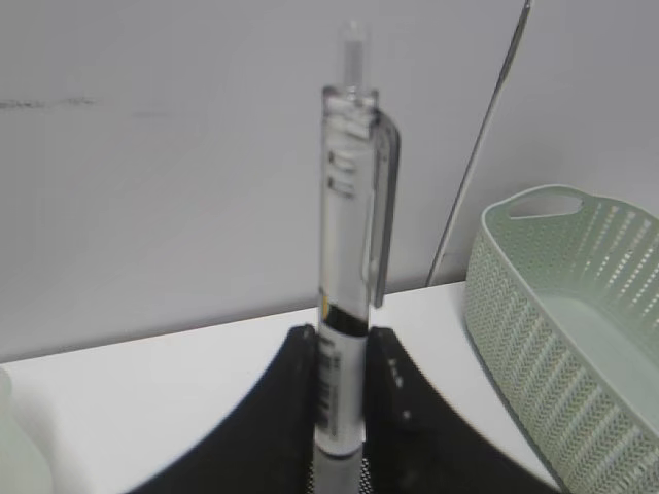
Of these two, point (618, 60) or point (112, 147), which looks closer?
point (112, 147)

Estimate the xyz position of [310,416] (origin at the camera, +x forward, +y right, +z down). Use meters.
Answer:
(0.096, -0.004, 0.036)

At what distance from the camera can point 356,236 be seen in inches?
3.90

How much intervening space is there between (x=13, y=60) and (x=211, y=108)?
0.09 meters

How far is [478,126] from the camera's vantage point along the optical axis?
0.34 m

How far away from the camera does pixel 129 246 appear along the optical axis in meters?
0.30

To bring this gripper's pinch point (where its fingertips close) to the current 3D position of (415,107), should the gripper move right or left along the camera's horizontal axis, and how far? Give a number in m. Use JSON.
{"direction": "right", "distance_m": 0.050}

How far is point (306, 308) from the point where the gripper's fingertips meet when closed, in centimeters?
27.1

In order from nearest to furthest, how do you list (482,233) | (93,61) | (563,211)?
(93,61), (482,233), (563,211)

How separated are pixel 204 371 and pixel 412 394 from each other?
253 mm

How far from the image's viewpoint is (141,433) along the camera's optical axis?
27.8 centimetres

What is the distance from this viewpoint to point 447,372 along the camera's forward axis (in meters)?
0.34

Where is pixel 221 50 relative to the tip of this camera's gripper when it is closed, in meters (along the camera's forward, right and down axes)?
(0.127, -0.055, -0.118)

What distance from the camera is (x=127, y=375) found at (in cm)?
30.6

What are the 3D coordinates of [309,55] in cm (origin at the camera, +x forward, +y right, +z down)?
(26.5, -1.0, -9.0)

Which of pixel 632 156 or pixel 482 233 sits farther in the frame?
pixel 632 156

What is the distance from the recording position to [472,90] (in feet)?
1.04

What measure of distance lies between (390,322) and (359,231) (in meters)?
0.29

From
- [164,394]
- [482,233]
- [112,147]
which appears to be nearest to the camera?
[112,147]

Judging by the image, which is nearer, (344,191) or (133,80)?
(344,191)

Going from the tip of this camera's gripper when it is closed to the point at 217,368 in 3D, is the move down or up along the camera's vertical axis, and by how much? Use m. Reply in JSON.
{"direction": "down", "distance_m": 0.057}

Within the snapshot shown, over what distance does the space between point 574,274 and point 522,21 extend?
215 millimetres

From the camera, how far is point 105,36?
226mm

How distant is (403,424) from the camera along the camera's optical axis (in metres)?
0.08

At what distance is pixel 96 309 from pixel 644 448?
30.1cm

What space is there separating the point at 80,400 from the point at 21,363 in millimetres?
51

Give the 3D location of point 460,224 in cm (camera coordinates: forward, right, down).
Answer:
(39.5, 10.2, -0.2)
